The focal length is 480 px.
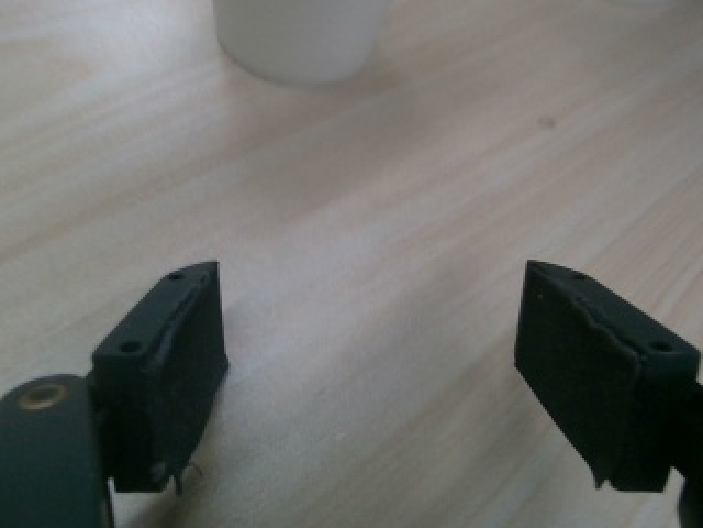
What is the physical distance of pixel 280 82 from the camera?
0.506 ft

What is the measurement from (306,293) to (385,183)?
4.4 centimetres

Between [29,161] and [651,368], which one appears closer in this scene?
[651,368]

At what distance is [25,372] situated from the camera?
0.323 ft

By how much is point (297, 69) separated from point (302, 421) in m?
0.105

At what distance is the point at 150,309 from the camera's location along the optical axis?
0.073 m

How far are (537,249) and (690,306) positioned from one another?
47 mm

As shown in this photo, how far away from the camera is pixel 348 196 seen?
5.47 inches

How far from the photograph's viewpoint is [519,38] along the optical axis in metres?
0.191

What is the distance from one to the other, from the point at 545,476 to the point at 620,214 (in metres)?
0.090

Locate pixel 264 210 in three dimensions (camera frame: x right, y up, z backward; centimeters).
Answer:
(-2.4, 1.5, -13.1)

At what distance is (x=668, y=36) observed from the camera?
0.699ft

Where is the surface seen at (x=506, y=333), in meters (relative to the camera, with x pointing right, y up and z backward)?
(0.040, -0.018, -0.126)

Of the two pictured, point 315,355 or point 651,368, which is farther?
point 315,355

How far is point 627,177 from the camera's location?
165 millimetres

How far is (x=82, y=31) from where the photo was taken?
0.492 ft

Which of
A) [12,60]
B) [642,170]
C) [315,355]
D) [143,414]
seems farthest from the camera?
[642,170]
